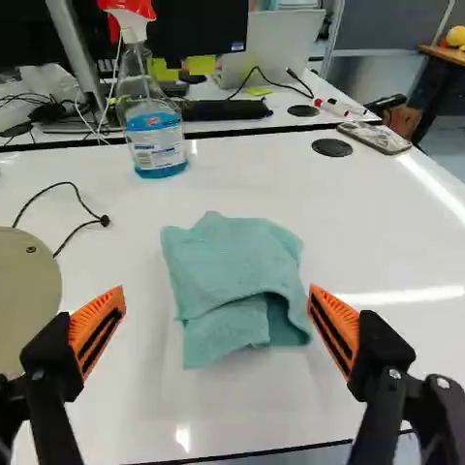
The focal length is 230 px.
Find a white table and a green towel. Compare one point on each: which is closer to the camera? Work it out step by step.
White table: pixel (358, 214), depth: about 37.9 cm
Green towel: pixel (238, 270), depth: about 22.1 cm
Comparison: 22.1 < 37.9
Answer: green towel
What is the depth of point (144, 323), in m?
0.258
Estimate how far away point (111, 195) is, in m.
0.427
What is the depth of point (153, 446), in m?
0.187
